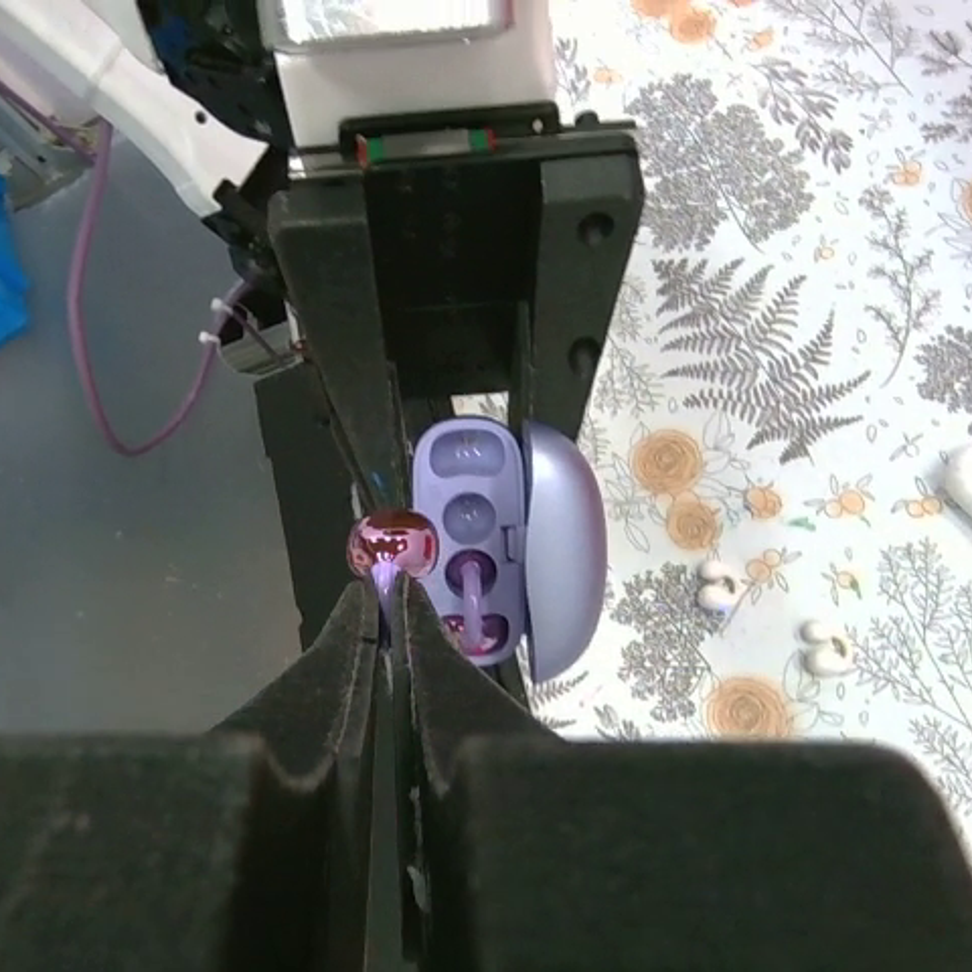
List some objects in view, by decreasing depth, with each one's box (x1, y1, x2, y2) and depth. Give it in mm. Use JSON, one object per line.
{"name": "white earbud", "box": [697, 561, 741, 614], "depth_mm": 421}
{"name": "white earbud", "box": [800, 620, 857, 678], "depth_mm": 397}

